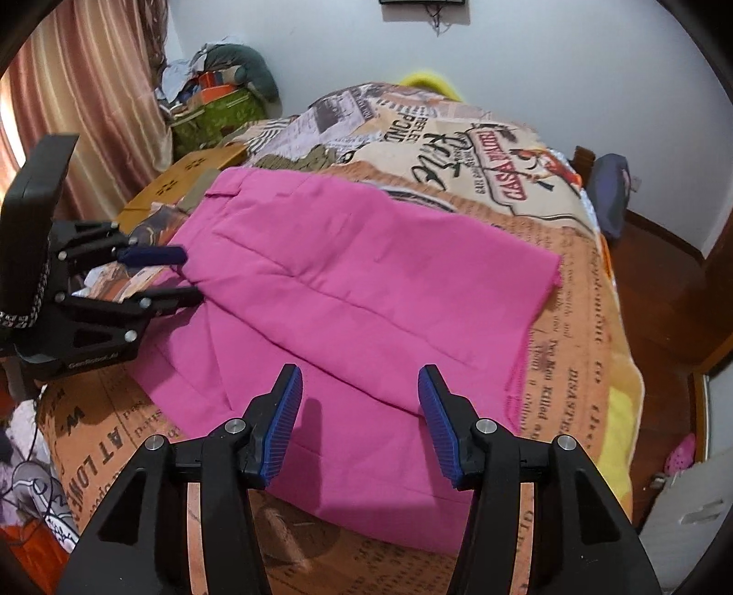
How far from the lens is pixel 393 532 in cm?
10.0

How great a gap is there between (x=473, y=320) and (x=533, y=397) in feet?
0.250

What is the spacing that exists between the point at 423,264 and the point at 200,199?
0.478 metres

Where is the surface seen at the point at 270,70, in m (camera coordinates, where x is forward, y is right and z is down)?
(1.243, -0.545, -1.452)

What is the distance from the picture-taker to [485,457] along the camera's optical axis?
0.062m

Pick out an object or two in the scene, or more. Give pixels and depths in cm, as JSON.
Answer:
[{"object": "newspaper-print cover", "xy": [564, 321], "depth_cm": 21.3}]

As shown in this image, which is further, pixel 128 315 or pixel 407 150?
pixel 407 150

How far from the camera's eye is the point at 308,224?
0.685 ft

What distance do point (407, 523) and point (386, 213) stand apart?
8.20 inches

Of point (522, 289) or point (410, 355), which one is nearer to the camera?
point (410, 355)

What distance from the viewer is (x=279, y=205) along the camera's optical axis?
216 mm

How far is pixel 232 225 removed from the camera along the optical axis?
0.214 metres

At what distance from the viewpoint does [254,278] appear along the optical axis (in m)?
0.185

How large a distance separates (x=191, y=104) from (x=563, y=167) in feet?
5.882

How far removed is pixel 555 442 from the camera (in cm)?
6.0

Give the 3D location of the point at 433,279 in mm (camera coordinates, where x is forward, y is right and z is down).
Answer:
(201, 55, -18)

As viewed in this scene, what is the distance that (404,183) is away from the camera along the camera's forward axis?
0.331 m

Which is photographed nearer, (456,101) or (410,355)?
(410,355)
